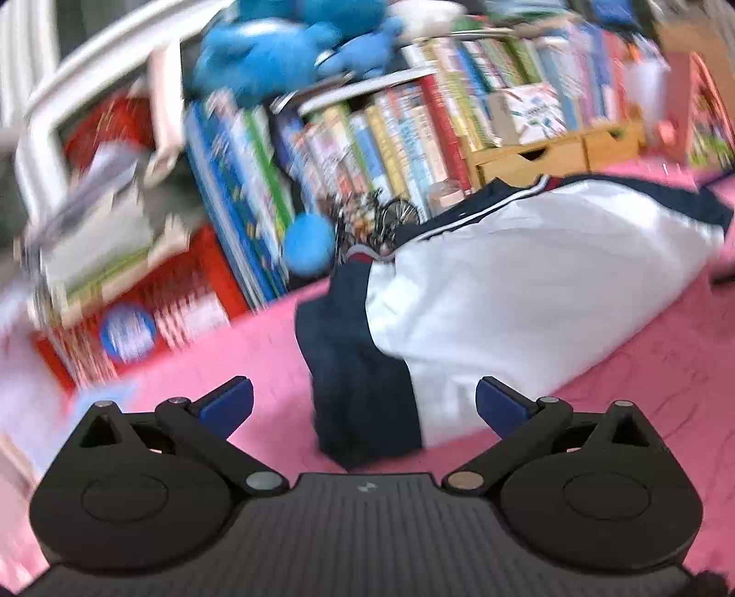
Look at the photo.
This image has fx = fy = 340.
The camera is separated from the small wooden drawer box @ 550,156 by 18 in.
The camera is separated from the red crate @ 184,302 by 15 in.
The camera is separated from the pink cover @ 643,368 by 7 in.
